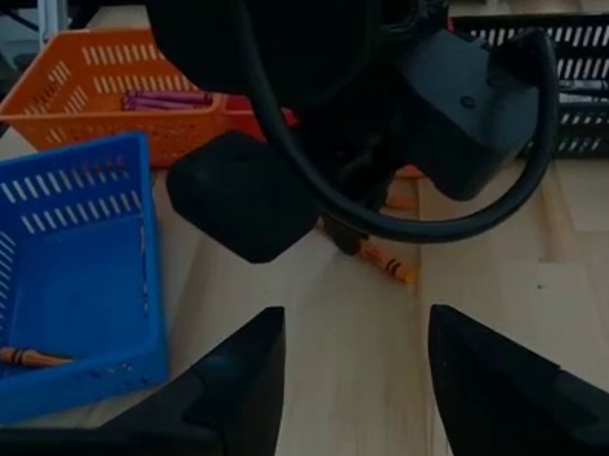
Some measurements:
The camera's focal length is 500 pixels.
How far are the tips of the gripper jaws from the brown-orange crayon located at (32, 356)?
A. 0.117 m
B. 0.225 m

B

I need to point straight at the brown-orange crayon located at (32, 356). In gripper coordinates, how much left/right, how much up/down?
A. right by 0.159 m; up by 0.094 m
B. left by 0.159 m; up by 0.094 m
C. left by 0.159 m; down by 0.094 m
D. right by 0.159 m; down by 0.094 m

C

